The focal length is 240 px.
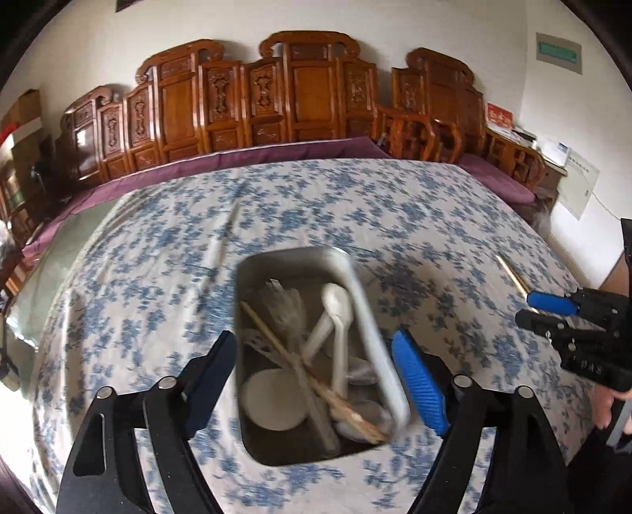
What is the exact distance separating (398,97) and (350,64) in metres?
0.325

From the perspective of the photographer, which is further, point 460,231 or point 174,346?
point 460,231

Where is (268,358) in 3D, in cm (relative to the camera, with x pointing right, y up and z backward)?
(-4.4, -8.4, -21.3)

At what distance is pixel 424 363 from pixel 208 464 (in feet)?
0.673

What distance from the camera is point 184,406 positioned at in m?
0.062

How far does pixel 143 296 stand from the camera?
280 mm

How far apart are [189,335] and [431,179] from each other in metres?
0.630

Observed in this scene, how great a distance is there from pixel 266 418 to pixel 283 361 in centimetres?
6.0

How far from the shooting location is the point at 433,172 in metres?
0.597

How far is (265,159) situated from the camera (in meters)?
0.920

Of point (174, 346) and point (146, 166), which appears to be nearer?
point (174, 346)

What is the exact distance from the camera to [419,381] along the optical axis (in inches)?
3.10

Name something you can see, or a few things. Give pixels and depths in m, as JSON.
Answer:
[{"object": "metal tray", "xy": [293, 255], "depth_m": 0.269}, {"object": "loose chopstick", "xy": [512, 275], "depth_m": 0.308}, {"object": "white spoon", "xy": [335, 301], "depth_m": 0.249}]

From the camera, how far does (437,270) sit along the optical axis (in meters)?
0.321

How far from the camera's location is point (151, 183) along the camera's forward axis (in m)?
0.847

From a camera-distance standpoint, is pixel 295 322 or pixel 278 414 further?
pixel 295 322

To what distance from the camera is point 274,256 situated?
0.265 meters

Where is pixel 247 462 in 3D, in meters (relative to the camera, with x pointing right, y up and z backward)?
(-0.059, -0.167, -0.154)
